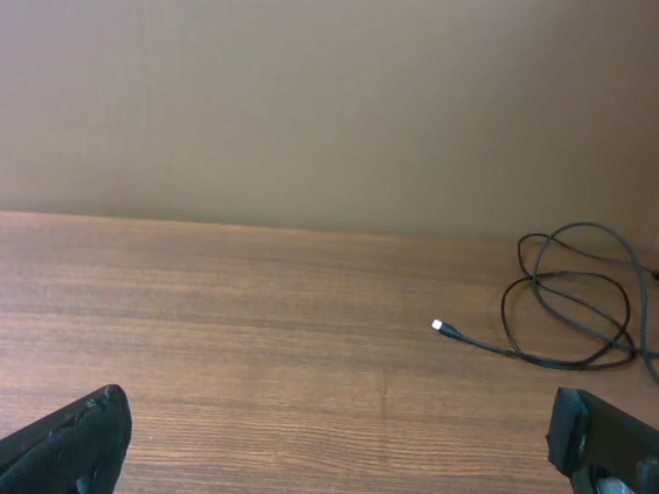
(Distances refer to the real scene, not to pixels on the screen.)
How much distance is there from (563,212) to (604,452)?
64.3 cm

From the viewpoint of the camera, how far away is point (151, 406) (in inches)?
13.07

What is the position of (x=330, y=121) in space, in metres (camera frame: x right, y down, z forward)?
(0.002, -0.166, 0.587)

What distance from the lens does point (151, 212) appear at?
0.644 metres

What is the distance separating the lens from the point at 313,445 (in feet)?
1.012

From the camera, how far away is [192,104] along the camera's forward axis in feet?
1.902

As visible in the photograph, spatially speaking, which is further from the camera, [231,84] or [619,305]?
[231,84]

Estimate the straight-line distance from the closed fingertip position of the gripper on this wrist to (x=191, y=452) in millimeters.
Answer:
247

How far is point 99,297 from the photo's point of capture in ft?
1.493

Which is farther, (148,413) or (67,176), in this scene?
(67,176)

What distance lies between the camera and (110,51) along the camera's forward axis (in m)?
0.552

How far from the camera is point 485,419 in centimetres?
33.6

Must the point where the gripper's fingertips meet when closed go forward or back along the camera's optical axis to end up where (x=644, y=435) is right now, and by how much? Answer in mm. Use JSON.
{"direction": "back", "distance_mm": 25}

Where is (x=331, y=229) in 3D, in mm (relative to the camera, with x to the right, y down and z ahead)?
(4, -25, 655)

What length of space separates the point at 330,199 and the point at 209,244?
17.8 cm

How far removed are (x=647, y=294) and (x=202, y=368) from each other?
1.703 ft

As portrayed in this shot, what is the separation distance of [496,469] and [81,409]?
29.4cm

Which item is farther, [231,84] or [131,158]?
[131,158]

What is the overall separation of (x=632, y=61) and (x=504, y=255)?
0.967 feet

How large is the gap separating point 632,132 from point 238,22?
0.538 meters

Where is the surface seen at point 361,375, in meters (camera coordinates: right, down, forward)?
(0.027, 0.108, 0.373)

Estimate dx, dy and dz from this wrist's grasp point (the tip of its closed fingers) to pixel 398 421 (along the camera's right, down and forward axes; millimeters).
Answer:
(49, 96, 236)

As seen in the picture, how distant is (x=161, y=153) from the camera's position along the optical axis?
607 mm

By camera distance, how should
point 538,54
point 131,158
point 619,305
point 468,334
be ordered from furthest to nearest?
point 131,158 > point 538,54 > point 619,305 > point 468,334

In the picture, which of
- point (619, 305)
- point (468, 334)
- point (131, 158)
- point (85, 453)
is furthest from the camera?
point (131, 158)

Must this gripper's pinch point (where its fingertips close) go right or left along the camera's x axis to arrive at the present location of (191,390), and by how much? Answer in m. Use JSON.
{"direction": "left", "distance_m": 0.110}

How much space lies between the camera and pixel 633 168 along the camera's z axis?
60.9cm
